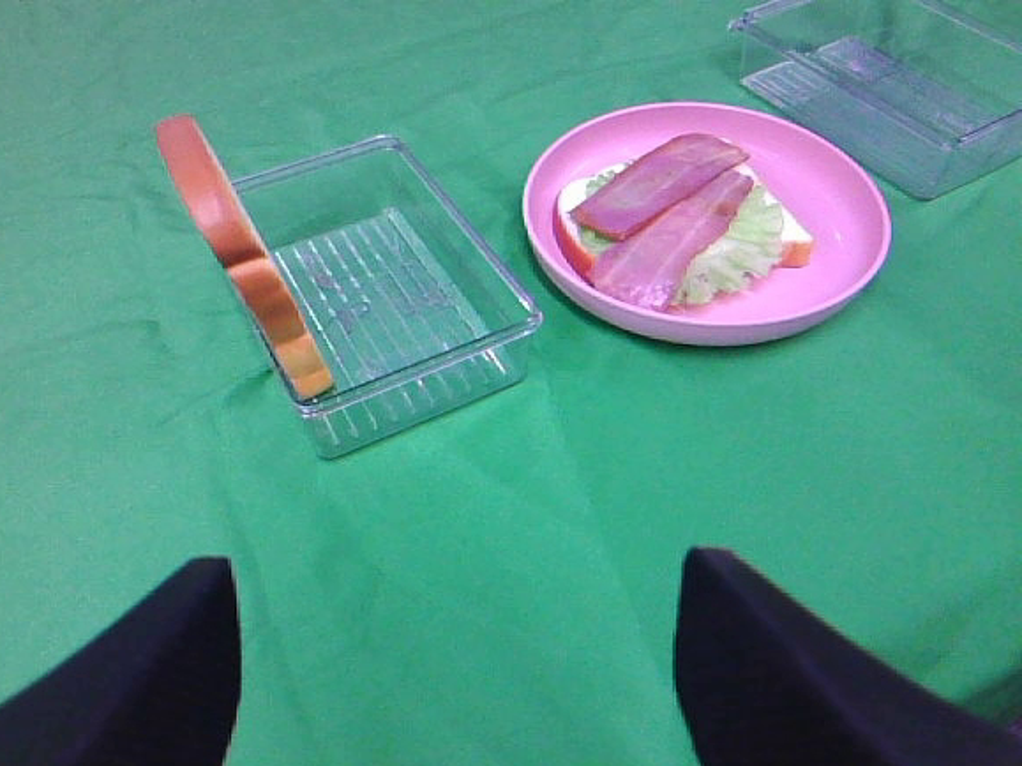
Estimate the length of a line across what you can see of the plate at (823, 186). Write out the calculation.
Actual span: about 20.7 cm
Edges: (525, 224), (890, 224)
Span in the image = 890 - 525 = 365 px
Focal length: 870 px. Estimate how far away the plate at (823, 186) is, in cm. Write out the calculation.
Distance = focal length * actual span / span in the image = 870 * 20.7 / 365 = 49.3 cm
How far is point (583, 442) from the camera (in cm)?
44.5
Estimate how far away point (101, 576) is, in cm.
40.7
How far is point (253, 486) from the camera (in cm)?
43.6
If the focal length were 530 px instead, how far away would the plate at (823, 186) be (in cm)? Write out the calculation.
Distance = focal length * actual span / span in the image = 530 * 20.7 / 365 = 30.1 cm
